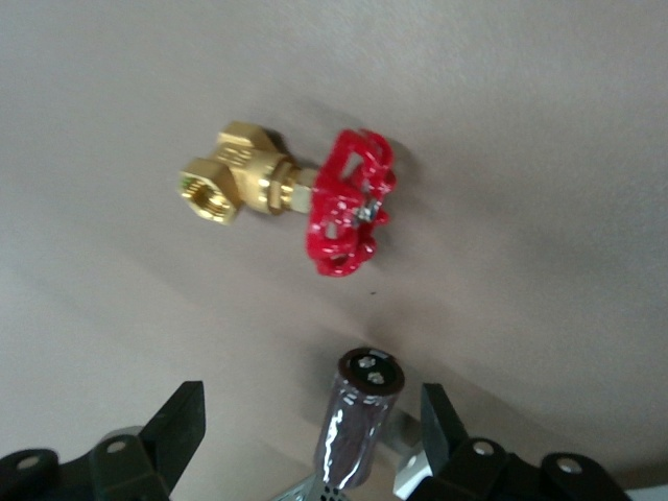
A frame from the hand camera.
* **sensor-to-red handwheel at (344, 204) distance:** 0.119 meters
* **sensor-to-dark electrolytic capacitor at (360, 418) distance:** 0.168 meters
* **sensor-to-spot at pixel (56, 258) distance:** 0.234 meters
